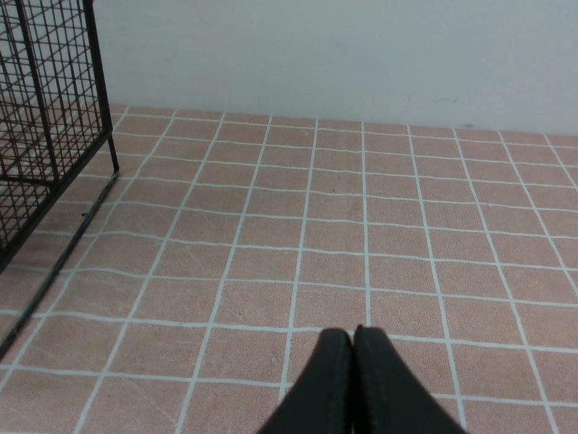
Any idea how far point (155, 56) is from point (231, 289) in inches? Reply in plain English. -> Measured point to point, point (155, 56) and point (231, 289) are 12.0 in apart.
Next: point (155, 56) or point (29, 213), which is closer to the camera? Reply in plain English. -> Of point (155, 56) and point (29, 213), the lower depth value goes to point (29, 213).
From the camera, how far is point (88, 336) in inches? Reply in plain English. -> The image puts point (88, 336) at a depth of 13.3 in.
